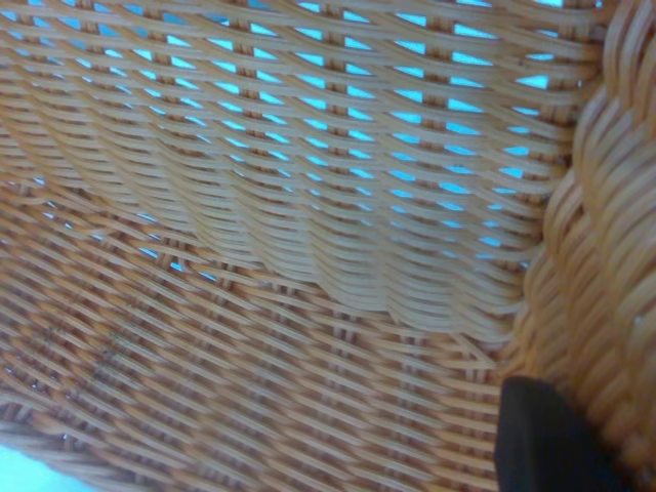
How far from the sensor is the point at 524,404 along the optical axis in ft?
0.355

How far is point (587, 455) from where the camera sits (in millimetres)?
93

